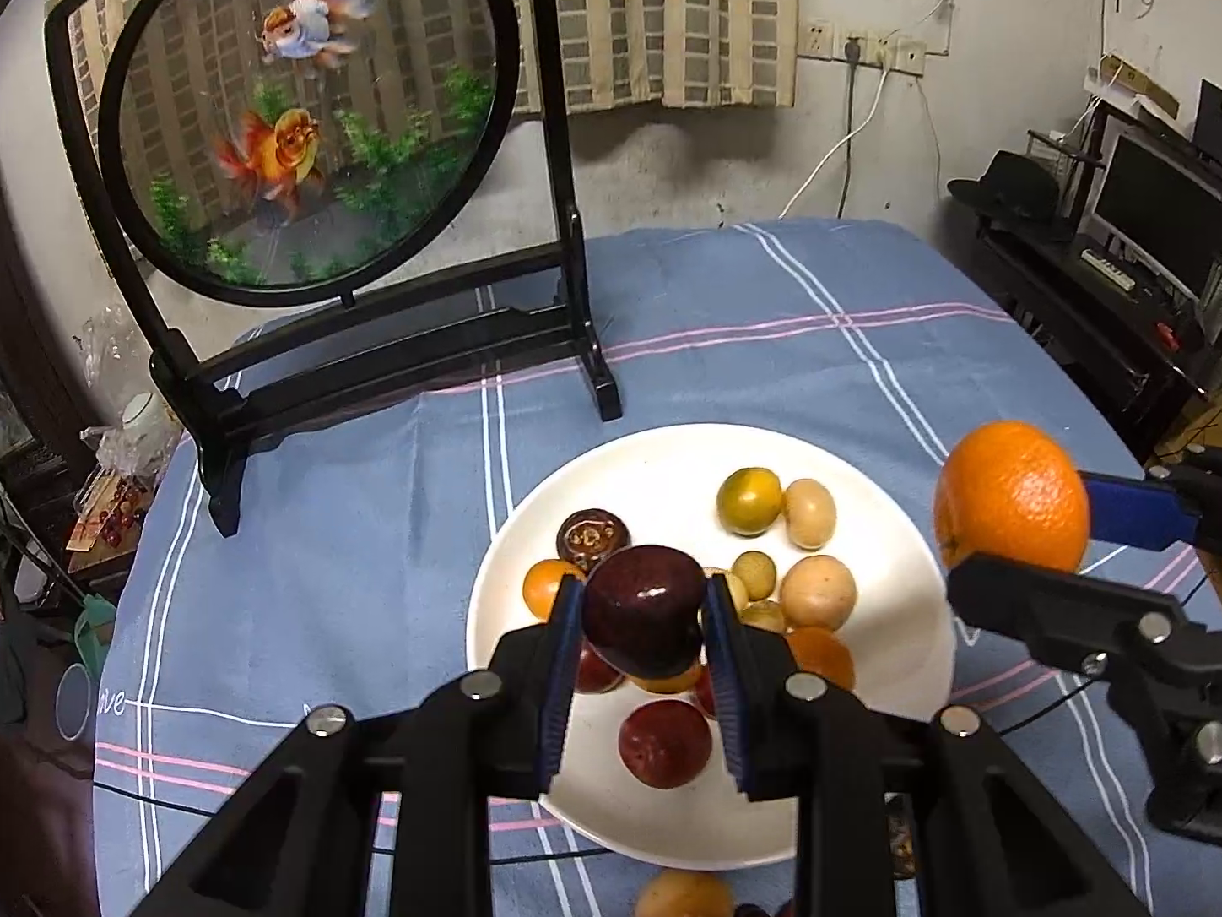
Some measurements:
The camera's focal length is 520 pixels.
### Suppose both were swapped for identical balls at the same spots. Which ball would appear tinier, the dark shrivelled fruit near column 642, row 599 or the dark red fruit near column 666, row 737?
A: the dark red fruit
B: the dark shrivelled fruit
A

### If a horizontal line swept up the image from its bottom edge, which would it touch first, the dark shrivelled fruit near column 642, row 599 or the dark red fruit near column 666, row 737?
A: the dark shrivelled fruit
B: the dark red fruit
B

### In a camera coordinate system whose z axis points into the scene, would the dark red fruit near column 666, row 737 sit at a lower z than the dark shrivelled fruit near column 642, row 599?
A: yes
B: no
B

